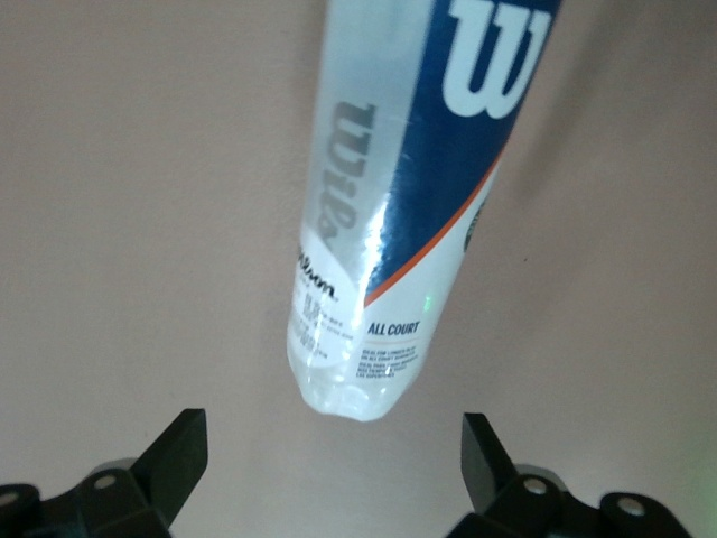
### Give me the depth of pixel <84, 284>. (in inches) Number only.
11.2

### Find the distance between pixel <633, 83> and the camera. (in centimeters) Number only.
18.3

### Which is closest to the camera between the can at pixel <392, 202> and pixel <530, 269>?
can at pixel <392, 202>

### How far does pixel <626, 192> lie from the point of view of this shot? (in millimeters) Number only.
209

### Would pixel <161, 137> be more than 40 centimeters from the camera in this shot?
No

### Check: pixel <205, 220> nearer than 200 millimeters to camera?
No

